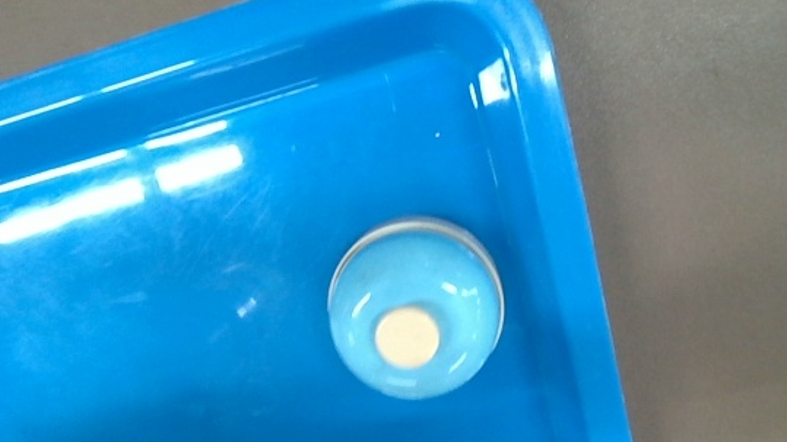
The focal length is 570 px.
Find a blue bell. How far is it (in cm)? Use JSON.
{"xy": [415, 308], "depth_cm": 17.4}
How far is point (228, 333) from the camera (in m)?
0.22
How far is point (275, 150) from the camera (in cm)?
20.3
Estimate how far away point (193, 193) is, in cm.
20.9
